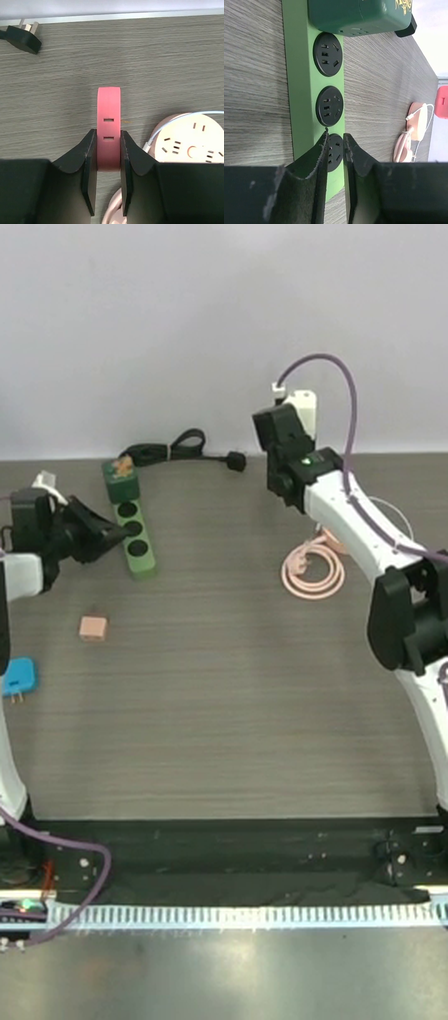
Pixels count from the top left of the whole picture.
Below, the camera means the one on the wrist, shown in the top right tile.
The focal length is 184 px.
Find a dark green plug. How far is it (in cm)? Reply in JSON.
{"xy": [359, 16], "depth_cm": 11.1}
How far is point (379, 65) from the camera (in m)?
0.30
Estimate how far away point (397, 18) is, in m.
0.12
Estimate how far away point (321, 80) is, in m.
0.15
